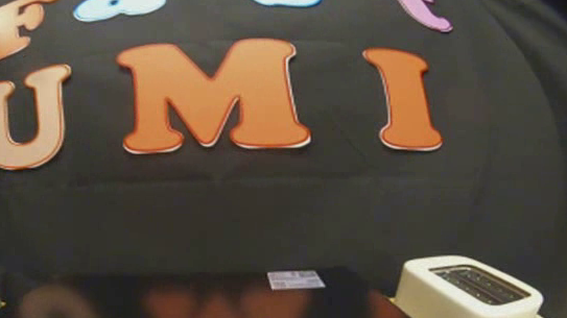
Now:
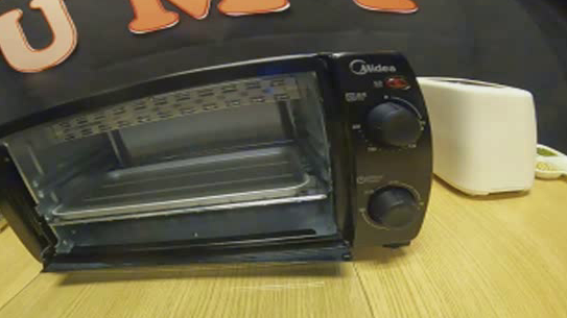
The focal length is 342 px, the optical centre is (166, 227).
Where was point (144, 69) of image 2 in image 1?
[128, 194]
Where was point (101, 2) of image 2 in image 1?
[103, 98]
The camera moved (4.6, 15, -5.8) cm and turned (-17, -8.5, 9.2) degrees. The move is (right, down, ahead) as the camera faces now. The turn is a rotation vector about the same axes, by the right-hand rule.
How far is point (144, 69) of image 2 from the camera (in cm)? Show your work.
In image 1: (128, 194)
Lens distortion: too large to triangulate
Depth: about 74.1 cm
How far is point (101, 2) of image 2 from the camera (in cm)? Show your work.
In image 1: (103, 98)
Lens distortion: too large to triangulate
Depth: about 62.7 cm
